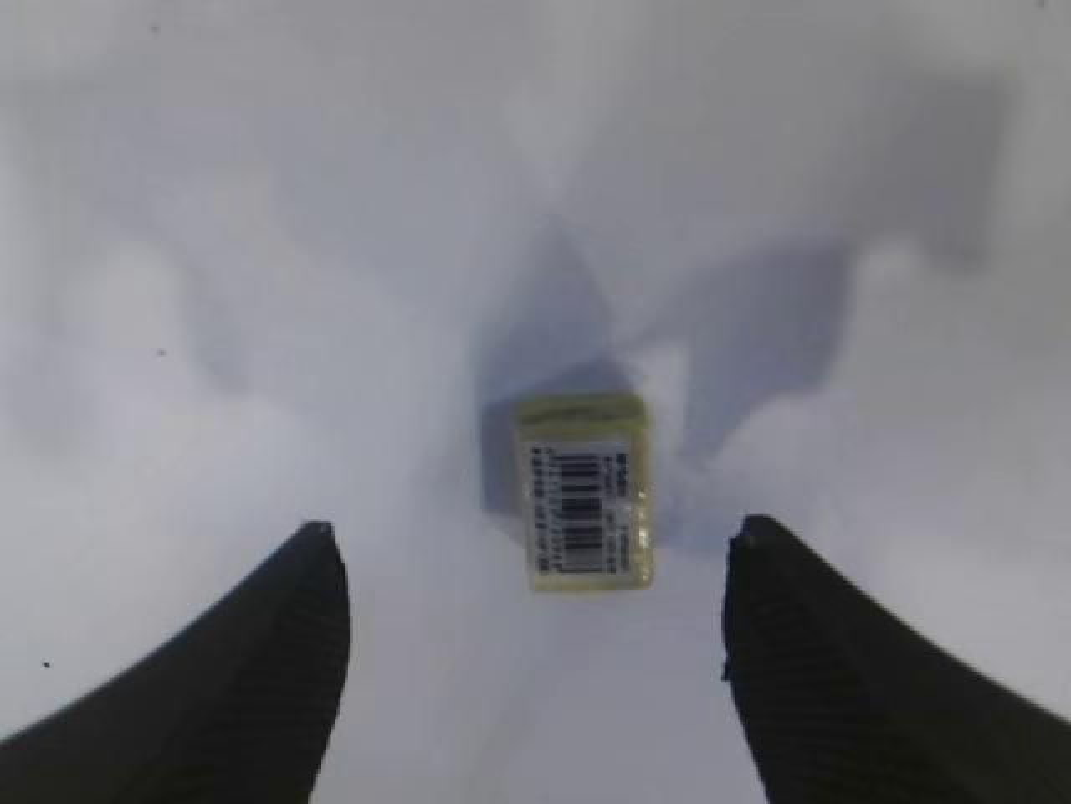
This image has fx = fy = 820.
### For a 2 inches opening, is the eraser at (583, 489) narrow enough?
Yes

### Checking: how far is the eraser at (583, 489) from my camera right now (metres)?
0.136 metres

